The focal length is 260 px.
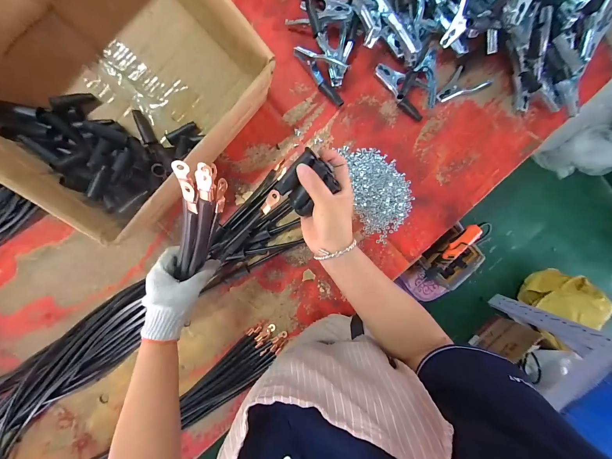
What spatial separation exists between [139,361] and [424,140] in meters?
0.666

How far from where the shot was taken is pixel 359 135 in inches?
22.60

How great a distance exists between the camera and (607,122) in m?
1.229

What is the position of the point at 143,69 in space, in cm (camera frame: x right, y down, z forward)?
(-30.3, -29.8, 48.0)

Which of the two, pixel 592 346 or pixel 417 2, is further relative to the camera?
pixel 592 346

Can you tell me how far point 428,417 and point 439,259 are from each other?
760 mm

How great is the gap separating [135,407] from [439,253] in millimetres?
897

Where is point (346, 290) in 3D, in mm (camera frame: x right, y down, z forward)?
(55, 83, 348)

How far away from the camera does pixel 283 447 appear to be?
0.711ft

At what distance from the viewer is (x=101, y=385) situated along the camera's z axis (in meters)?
0.571

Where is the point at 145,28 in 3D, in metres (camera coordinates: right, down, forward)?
(-0.295, -0.369, 0.473)

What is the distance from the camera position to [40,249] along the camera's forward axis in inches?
21.69

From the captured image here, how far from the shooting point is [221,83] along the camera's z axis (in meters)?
0.516

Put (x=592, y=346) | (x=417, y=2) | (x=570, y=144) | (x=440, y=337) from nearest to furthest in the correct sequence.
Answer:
(x=440, y=337) < (x=417, y=2) < (x=592, y=346) < (x=570, y=144)

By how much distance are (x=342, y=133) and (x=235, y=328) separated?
0.497m

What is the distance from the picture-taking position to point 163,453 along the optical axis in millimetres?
316

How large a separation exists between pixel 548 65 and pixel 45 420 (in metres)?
1.336

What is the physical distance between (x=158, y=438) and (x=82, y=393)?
40.4cm

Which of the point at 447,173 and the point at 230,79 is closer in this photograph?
the point at 230,79

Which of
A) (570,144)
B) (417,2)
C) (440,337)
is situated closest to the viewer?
(440,337)

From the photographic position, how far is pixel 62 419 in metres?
0.561

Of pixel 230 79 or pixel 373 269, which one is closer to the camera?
pixel 373 269

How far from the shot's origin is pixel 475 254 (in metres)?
0.889
